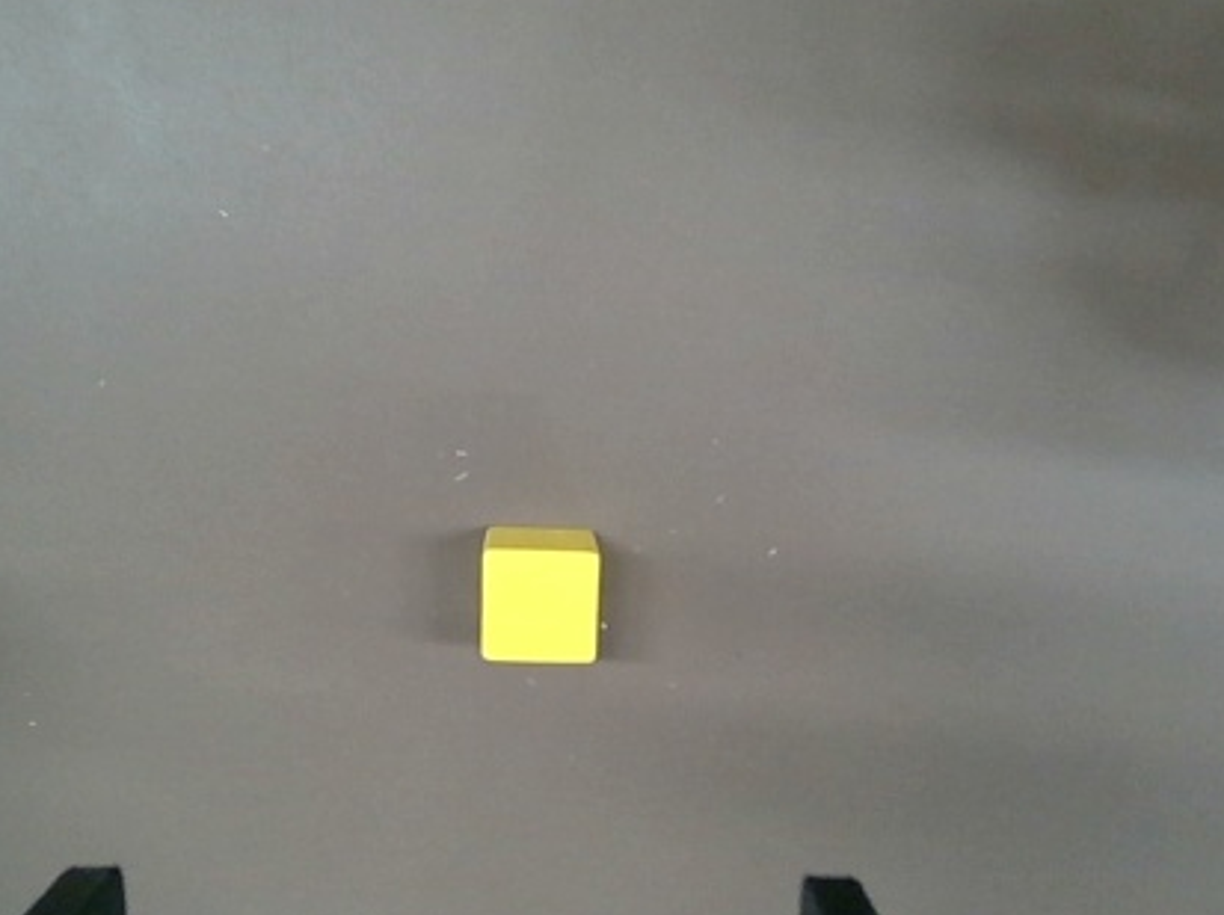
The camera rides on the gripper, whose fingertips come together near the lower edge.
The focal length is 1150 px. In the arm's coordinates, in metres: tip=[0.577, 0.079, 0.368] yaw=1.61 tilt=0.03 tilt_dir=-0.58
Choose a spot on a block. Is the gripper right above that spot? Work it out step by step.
Block: at (537, 570)
Going straight down, the gripper lands at: (531, 505)
Offset right in the image ≈ 0.003 m
Offset up in the image ≈ -0.020 m
Image right, in the arm's axes = (cos(yaw), sin(yaw)) = (cos(1.61), sin(1.61)) = (-0.039, 0.999)
Image up, in the arm's axes = (-sin(yaw), cos(yaw)) = (-0.999, -0.039)
Move = offset right · image right + offset up · image up = 0.003 · (-0.039, 0.999) + (-0.020) · (-0.999, -0.039) = (0.020, 0.004) m
Target = tip + move = (0.577, 0.079) + (0.020, 0.004) = (0.597, 0.083) m
Length of the move = √(0.020² + 0.004²) = 0.02040 m
Lined up (within 0.02 m)? 0.02040 ≥ 0.02, so no
